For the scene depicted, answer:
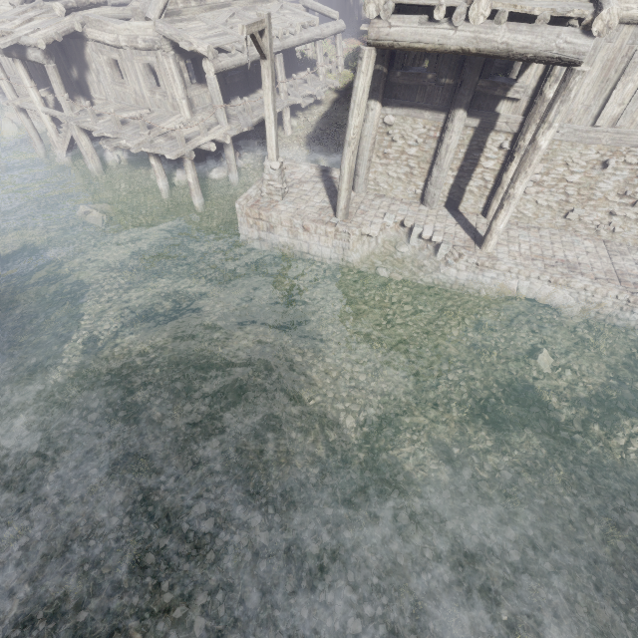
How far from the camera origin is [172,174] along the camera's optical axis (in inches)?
607

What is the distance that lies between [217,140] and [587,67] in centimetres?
1214

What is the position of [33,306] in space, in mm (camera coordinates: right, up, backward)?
(-8988, 392, -10039)

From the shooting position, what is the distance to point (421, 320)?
374 inches

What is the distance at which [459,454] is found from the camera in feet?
22.8

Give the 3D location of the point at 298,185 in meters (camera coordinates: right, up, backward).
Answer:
(-0.78, 5.06, -12.13)

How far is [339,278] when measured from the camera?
10.8 m

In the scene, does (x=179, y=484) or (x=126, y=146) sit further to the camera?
(x=126, y=146)

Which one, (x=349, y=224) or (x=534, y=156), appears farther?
(x=349, y=224)

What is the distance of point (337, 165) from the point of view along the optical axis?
50.7ft

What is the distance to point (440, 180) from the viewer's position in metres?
10.7

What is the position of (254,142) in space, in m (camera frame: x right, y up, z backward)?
(-3.45, 9.50, -17.12)

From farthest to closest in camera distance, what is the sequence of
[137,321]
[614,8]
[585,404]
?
[137,321] → [585,404] → [614,8]

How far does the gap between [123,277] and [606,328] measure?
1518 centimetres

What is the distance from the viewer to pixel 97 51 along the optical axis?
14.2 metres

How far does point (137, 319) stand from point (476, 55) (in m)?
11.0

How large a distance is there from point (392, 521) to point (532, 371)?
5.39 m

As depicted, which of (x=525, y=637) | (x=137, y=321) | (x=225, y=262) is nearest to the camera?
(x=525, y=637)

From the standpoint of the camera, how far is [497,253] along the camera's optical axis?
385 inches

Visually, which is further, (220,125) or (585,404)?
(220,125)

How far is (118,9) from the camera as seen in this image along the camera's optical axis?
14.6m

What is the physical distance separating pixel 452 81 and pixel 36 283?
572 inches

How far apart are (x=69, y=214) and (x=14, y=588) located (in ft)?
44.7
